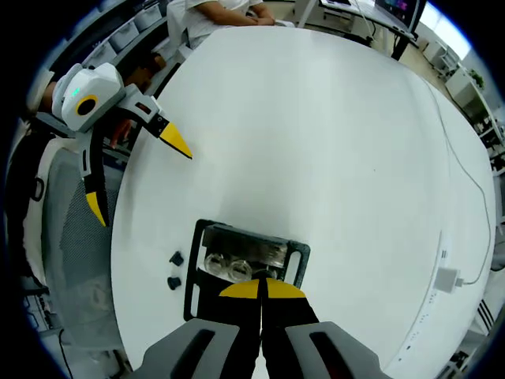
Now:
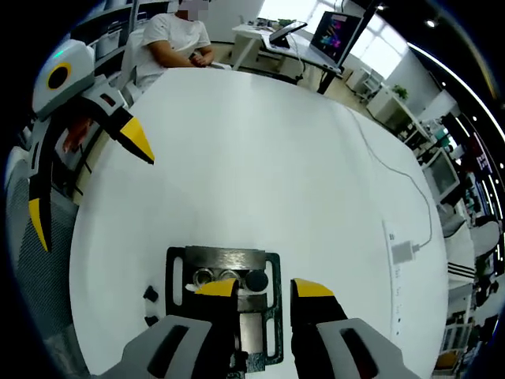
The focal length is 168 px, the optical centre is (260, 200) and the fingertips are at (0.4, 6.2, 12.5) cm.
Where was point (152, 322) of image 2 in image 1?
[174, 283]
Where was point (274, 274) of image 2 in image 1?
[299, 267]
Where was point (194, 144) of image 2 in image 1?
[240, 114]
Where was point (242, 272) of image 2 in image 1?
[255, 264]
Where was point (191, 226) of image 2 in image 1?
[224, 203]
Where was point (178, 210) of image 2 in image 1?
[214, 184]
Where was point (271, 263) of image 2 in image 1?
[300, 253]
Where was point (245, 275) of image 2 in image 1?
[259, 269]
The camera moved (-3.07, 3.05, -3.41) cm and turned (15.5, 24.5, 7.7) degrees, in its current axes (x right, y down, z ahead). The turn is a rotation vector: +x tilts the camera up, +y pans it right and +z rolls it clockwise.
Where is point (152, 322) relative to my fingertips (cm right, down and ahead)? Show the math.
Same point in image 1: (174, 283)
Lens distortion: too large to triangulate
Depth ≈ 11.9 cm
Right of the camera ≈ -12.1 cm
Down from the camera ≈ 13.7 cm
From the fingertips = (right, down, depth) − fingertips = (-12.1, 13.7, 11.9) − (0.4, 6.2, 12.5) = (-12.5, 7.5, -0.6) cm
Is that point where the fingertips would close? no
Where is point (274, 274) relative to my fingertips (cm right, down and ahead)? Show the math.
Same point in image 1: (299, 267)
Lens distortion: small
Corrected for the turn = (299, 267) rotated by (-15.5, -24.5, -7.7) degrees = (240, 324)
Shift in y = 324 − 274 = 50 px
Pixels from centre = 324 − 200 = 124 px
Depth = (focal length × move down − pixels from centre × move ahead) ÷ shift = (168 × 3.05 − 124 × (-3.41)) ÷ 50 = (512.4 − (-422.84)) ÷ 50 = 935.24 ÷ 50 = 18.7 cm
Right of the camera ≈ 1.7 cm
Down from the camera ≈ 8.9 cm
From the fingertips = (right, down, depth) − fingertips = (1.7, 8.9, 18.7) − (0.4, 6.2, 12.5) = (1.3, 2.7, 6.2) cm
Is that point where the fingertips would close? no
